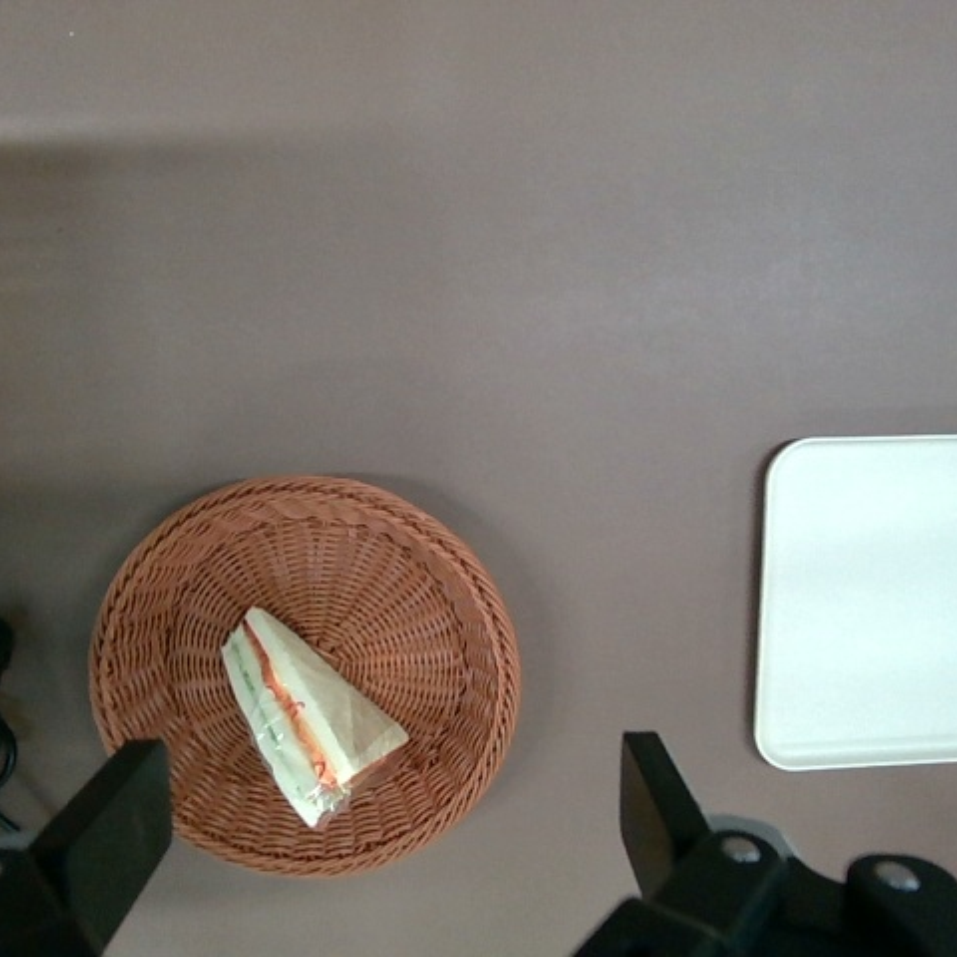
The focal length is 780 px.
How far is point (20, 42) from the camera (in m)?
0.502
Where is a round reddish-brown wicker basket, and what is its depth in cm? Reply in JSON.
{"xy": [373, 583], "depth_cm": 54.8}
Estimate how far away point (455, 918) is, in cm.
62.8
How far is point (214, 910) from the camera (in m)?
0.615
